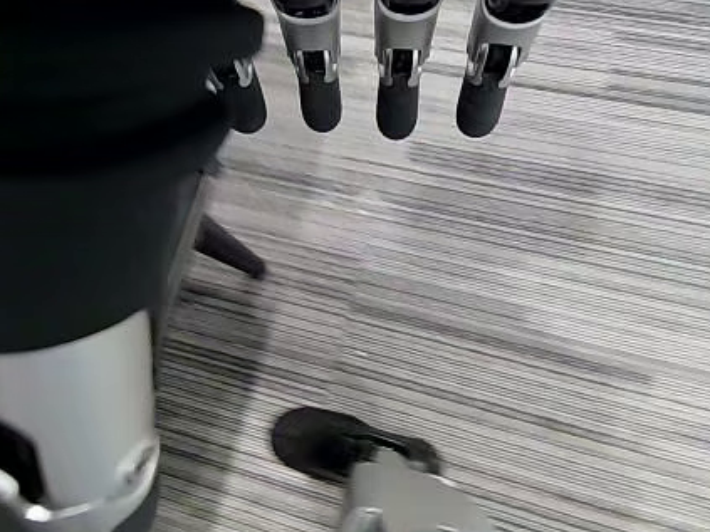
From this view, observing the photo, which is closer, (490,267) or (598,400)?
(598,400)

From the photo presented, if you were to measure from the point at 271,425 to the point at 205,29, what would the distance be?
0.571 metres

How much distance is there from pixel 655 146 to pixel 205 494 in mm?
631

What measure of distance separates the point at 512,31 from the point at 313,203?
1.766ft

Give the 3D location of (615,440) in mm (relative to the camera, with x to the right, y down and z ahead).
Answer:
(258, 173, 533)

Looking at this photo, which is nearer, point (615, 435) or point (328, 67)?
point (328, 67)

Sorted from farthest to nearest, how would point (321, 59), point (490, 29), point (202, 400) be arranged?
1. point (202, 400)
2. point (321, 59)
3. point (490, 29)

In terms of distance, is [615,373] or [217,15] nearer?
[217,15]

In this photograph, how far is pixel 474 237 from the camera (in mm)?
606

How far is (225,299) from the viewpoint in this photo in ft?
2.086

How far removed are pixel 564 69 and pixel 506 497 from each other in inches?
19.40

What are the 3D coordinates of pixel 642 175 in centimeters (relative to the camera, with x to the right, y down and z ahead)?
(32.2, -10.2, 59.2)

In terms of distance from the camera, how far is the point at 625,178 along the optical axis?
59.5 cm

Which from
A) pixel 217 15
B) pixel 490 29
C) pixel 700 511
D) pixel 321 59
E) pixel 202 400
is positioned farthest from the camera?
pixel 202 400

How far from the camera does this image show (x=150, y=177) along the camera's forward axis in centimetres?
6.1

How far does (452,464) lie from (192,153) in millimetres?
545

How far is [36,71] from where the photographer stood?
48mm

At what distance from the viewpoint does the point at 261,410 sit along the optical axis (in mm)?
596

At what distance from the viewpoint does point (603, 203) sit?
59.1 centimetres

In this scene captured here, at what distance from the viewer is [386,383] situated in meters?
0.581

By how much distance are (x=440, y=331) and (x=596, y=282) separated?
175 mm

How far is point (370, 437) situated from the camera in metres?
0.550

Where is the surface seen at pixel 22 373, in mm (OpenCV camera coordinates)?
(-40, 13, 64)
